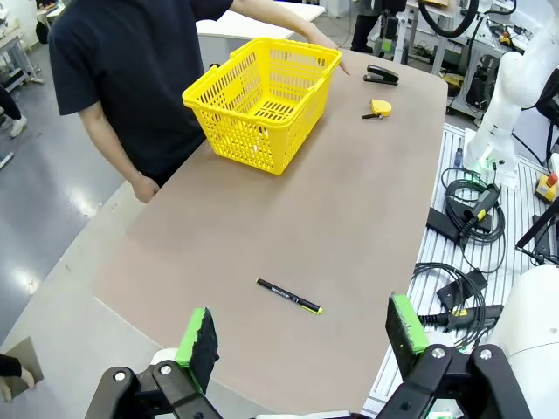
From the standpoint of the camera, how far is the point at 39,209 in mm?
1879

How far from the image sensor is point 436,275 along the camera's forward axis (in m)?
0.724

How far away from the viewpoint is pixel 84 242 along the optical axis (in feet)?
5.515

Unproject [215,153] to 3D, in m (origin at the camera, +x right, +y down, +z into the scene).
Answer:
(-0.160, -0.152, 0.788)

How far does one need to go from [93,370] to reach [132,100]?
4.275ft

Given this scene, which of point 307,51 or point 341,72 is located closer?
point 307,51

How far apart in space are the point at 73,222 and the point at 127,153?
1.363m

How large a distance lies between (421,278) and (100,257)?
64.54 inches

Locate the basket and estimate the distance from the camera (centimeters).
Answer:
[262,101], 89.7 centimeters

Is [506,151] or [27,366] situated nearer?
[506,151]

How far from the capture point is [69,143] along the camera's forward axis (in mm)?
2291

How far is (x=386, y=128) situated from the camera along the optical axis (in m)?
0.834

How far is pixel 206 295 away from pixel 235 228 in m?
0.157

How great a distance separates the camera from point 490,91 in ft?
6.996

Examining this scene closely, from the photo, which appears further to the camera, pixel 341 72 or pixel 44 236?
pixel 44 236

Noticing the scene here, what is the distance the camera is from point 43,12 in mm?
3099

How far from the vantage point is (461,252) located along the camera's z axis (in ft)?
2.503

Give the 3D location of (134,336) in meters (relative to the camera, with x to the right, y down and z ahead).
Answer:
(-0.696, 0.603, 1.351)
